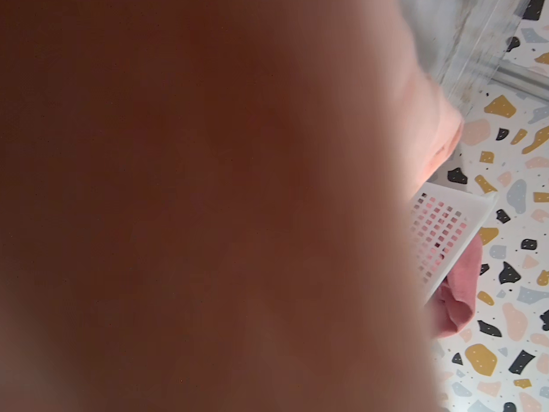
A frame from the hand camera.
### After a 10 cm push forward along its pointing axis, is the end effector still shy of the white perforated plastic basket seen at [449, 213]? Reply YES or NO.
YES

### What's the lateral misalignment of the white perforated plastic basket relative to the jaws? Use centimeters. Number only. Count right as positive.
+25.7

